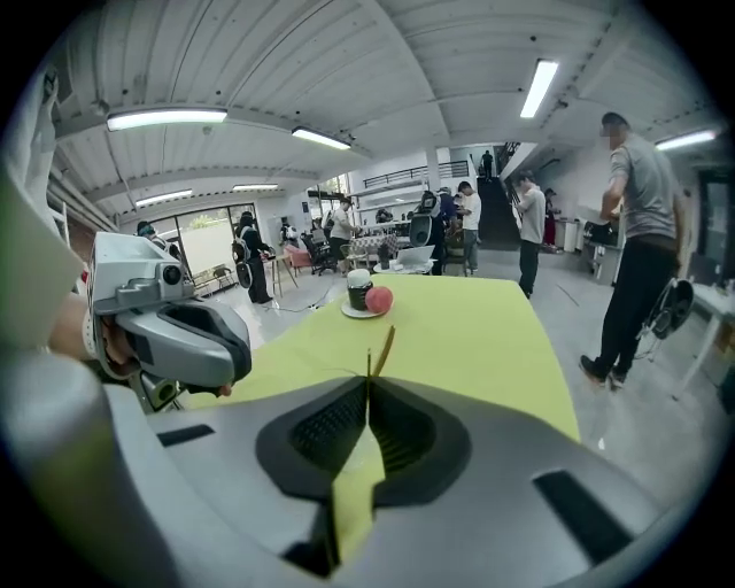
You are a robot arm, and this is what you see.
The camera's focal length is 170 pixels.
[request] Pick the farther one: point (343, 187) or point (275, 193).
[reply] Point (343, 187).
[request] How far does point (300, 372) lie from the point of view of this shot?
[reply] That's 30 centimeters.
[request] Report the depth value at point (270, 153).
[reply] Close to 216 centimeters.
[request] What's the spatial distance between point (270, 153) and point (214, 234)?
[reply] Estimated: 234 centimeters.
